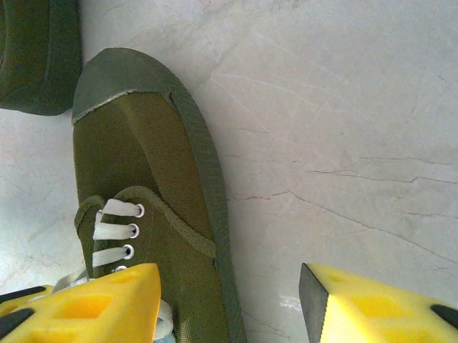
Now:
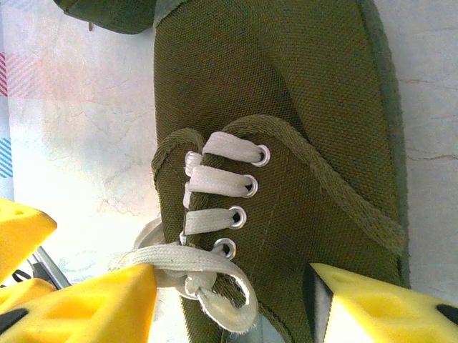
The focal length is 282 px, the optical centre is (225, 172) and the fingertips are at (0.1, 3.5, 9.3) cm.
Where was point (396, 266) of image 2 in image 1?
[212, 264]
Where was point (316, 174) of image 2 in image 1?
[168, 218]
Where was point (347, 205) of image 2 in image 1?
[183, 233]
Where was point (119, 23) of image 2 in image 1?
[41, 110]
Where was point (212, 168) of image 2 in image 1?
[108, 223]
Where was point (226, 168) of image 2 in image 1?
[118, 221]
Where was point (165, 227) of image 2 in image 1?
[88, 266]
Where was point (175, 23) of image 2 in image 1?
[86, 123]
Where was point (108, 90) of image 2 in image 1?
[29, 157]
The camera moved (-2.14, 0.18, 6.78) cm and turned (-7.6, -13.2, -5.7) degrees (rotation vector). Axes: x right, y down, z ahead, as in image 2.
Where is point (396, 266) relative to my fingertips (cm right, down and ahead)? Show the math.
Same point in image 1: (212, 264)
Lens distortion: small
Without the rotation = (212, 264) rotated by (7.6, 13.2, 5.7) degrees = (270, 226)
Parallax in x = 270 - 396 = -126 px
Pixels from centre = 270 - 225 = 45 px
Depth = (focal length × move right - pixels from centre × move ahead) / parallax = (282 × (-2.14) - 45 × 6.78) / (-126) = (-603.48 - 305.1) / (-126) = -908.58 / (-126) = 7.2 cm
Right of the camera = (x - centre x) × depth / focal length = (396 - 225) × 7.2 / 282 = 4.4 cm
Down from the camera = (y - centre y) × depth / focal length = (266 - 172) × 7.2 / 282 = 2.4 cm
Offset = (right, down, depth) - fingertips = (4.4, 2.4, 7.2) - (0.1, 3.5, 9.3) = (4.3, -1.1, -2.1) cm
Between the fingers? no
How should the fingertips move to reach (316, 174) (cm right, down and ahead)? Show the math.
Same point in image 1: (168, 218)
Lens distortion: small
Without the rotation = (168, 218) rotated by (7.6, 13.2, 5.7) degrees = (232, 177)
Parallax in x = 232 - 316 = -84 px
Pixels from centre = 232 - 225 = 7 px
Depth = (focal length × move right - pixels from centre × move ahead) / parallax = (282 × (-2.14) - 7 × 6.78) / (-84) = (-603.48 - 47.46) / (-84) = -650.94 / (-84) = 7.7 cm
Right of the camera = (x - centre x) × depth / focal length = (316 - 225) × 7.7 / 282 = 2.5 cm
Down from the camera = (y - centre y) × depth / focal length = (174 - 172) × 7.7 / 282 = 0.1 cm
Offset = (right, down, depth) - fingertips = (2.5, 0.1, 7.7) - (0.1, 3.5, 9.3) = (2.4, -3.4, -1.6) cm
Between the fingers? no
